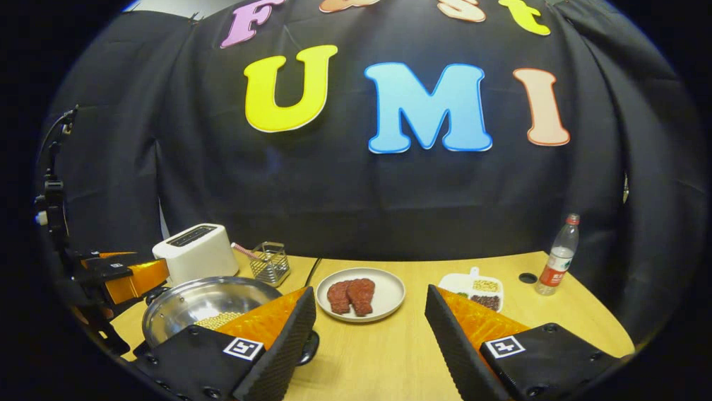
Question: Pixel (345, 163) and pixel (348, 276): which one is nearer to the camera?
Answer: pixel (348, 276)

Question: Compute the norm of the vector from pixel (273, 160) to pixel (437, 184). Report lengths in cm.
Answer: 49.5

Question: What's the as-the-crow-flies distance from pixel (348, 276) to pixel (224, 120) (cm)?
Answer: 70.1

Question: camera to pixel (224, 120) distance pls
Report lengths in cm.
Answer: 65.8

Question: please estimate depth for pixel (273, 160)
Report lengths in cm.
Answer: 66.3

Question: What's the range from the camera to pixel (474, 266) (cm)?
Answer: 52.5

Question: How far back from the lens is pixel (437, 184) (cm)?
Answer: 60.0

